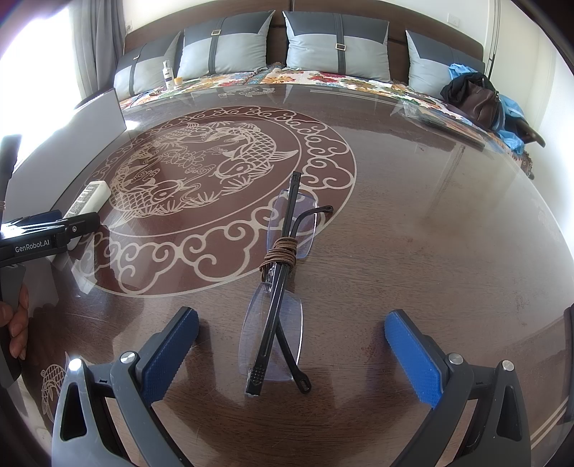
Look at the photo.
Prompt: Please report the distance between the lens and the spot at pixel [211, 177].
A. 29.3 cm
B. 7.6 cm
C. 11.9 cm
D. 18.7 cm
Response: D

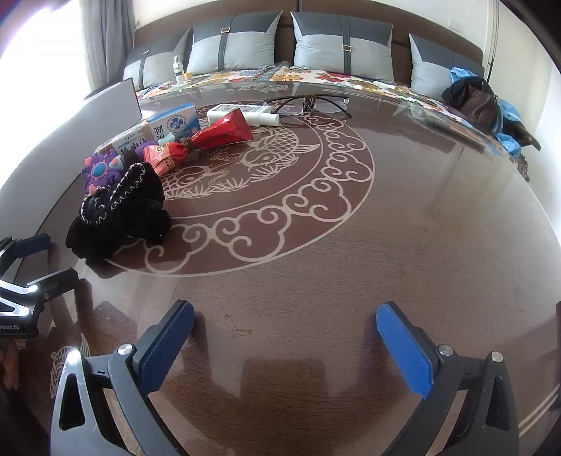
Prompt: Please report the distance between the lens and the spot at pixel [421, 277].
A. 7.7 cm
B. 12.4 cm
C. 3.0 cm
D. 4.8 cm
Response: B

